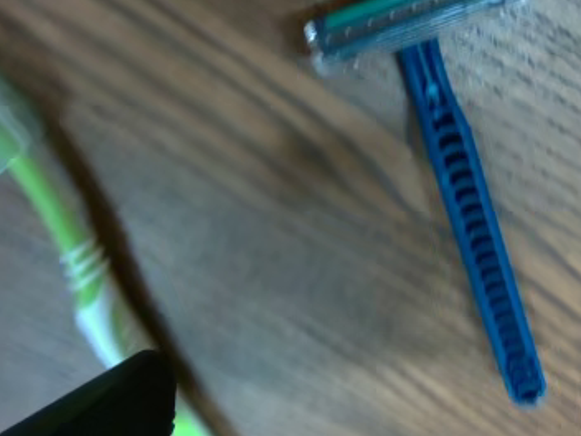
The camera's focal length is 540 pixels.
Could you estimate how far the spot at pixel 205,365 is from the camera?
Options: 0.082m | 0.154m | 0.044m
0.154m
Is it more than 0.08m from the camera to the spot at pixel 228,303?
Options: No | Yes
Yes
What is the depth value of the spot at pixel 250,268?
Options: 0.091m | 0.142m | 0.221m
0.142m
